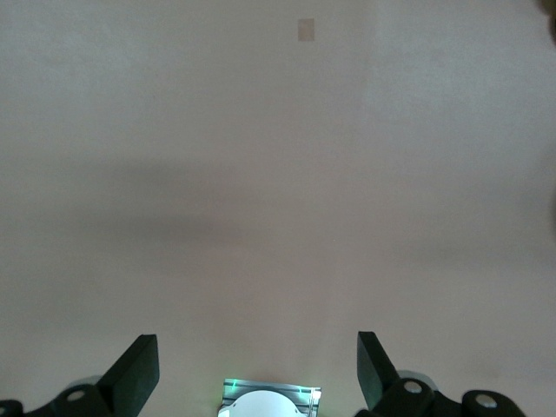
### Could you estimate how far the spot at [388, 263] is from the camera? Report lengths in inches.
about 23.1 inches

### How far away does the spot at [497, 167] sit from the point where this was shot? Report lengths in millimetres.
about 534 millimetres

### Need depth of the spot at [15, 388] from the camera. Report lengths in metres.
about 0.699 metres

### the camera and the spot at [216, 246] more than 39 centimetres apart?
yes

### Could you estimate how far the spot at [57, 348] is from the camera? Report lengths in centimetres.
about 66.7 centimetres

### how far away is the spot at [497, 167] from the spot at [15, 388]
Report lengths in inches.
about 40.0 inches

